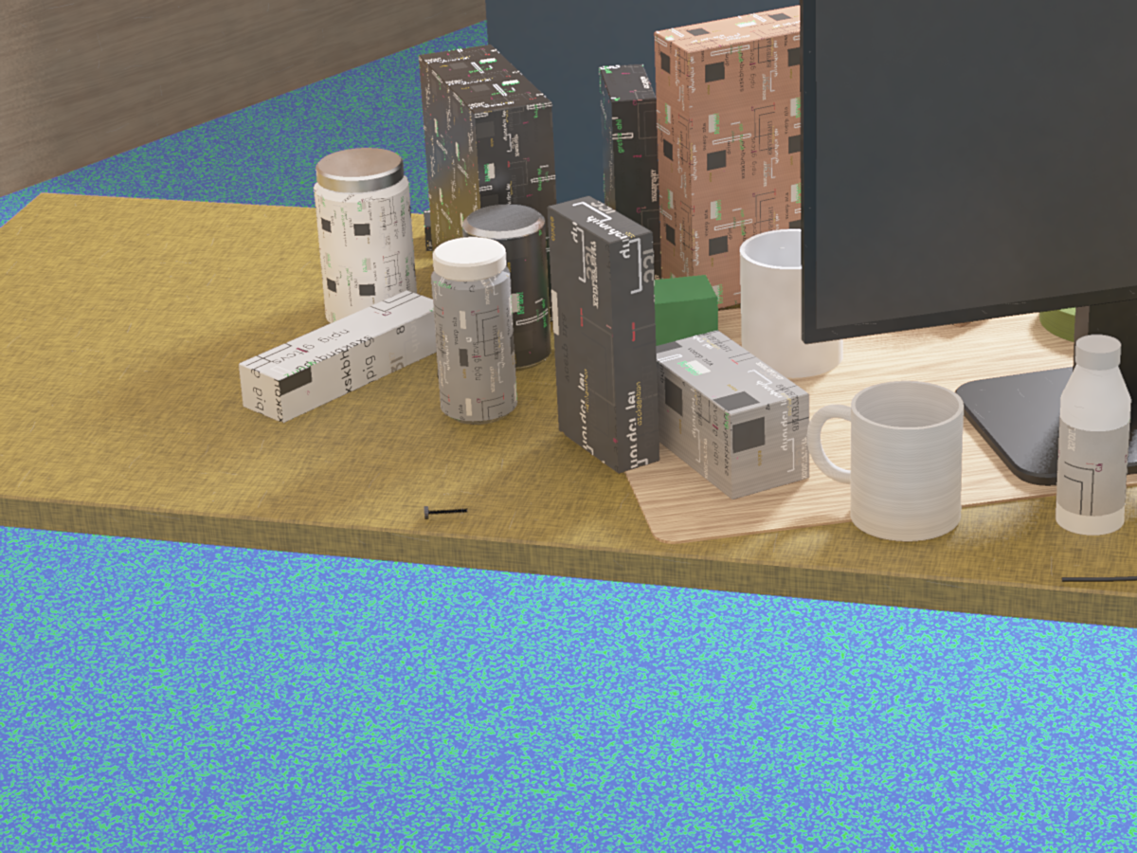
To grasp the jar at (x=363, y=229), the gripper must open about 0.08 m.
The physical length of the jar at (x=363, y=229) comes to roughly 0.13 m.
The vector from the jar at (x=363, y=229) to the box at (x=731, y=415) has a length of 0.43 m.
